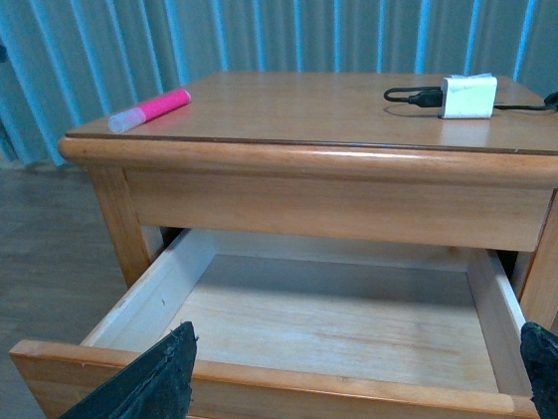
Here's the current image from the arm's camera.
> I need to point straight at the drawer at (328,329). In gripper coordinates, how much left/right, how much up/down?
Right by 0.001 meters / down by 0.215 meters.
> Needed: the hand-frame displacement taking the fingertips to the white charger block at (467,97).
Right by 0.125 meters / up by 0.006 meters / forward by 0.298 meters.
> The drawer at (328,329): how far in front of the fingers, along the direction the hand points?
0.237 meters.
